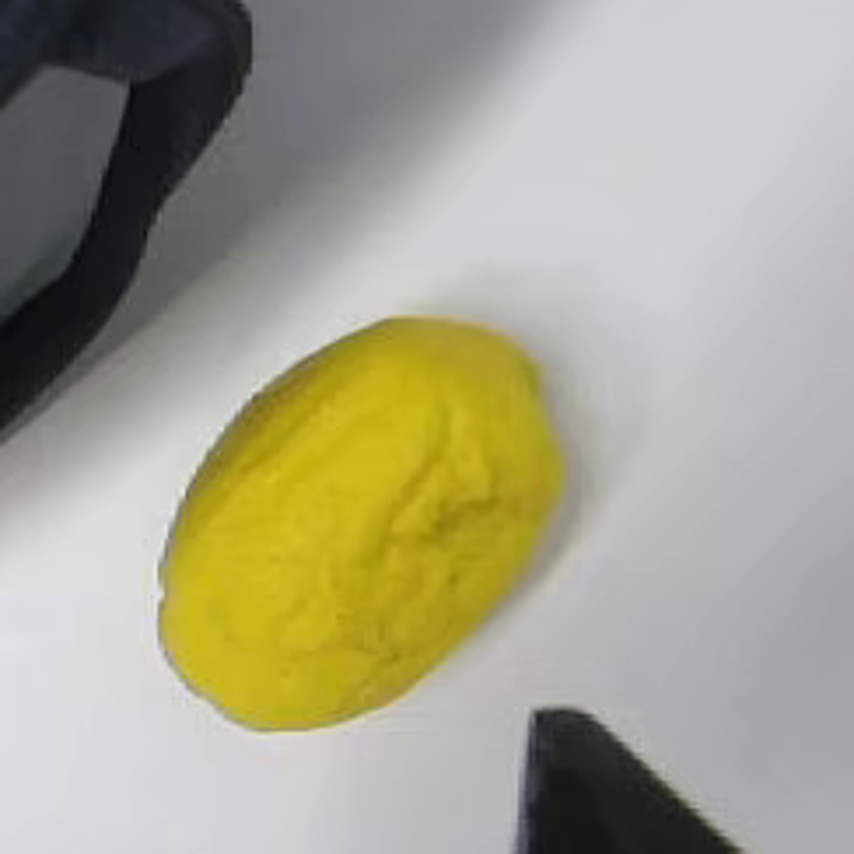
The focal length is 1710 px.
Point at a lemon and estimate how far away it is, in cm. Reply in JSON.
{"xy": [365, 526], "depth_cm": 23.3}
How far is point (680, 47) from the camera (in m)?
0.27
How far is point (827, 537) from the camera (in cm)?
27.0
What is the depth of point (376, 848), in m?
0.28
